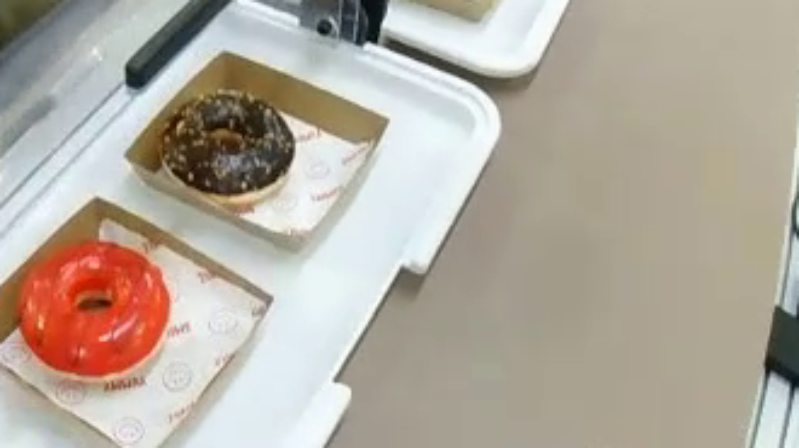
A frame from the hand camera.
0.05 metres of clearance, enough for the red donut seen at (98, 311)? No.
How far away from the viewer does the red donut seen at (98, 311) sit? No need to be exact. Roughly 53 centimetres.
